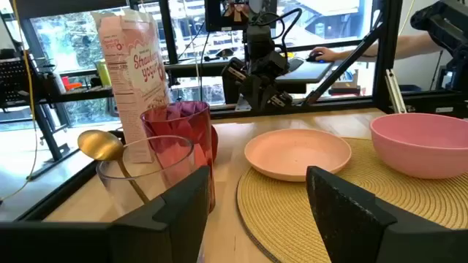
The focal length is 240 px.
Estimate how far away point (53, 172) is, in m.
2.44
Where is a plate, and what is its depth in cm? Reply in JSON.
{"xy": [281, 152], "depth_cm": 49.6}
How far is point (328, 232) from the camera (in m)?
0.09
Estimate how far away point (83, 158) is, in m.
2.70
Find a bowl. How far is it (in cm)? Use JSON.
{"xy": [431, 138], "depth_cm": 42.9}
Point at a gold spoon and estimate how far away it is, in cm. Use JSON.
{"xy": [99, 145], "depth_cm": 22.0}
